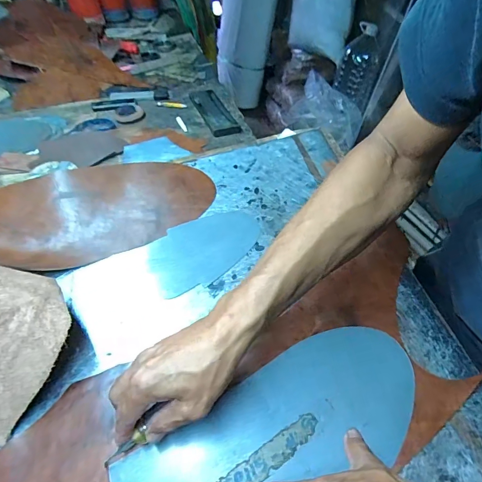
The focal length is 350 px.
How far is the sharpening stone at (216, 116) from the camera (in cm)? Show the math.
Edges: (196, 90), (230, 135)
Physical span ≈ 11.0 cm
Span in pixels = √((230 - 196)² + (135 - 90)²) = 56 px
Depth = focal length · physical span / span in pixels = 350 · 11.0 / 56 = 68.8 cm
